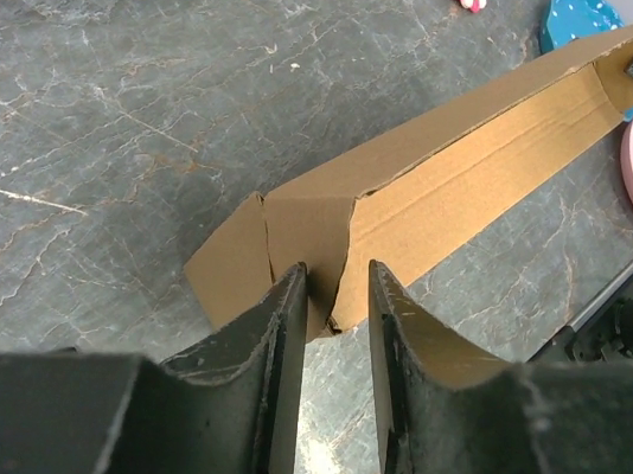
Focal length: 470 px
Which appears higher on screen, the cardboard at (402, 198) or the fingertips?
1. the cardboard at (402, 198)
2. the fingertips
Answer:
1.
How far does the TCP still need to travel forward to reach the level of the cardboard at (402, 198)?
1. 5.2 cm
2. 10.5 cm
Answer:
1.
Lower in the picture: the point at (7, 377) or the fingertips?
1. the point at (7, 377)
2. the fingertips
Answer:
1.
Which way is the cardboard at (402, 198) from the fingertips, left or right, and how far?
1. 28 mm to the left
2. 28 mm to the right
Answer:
2.
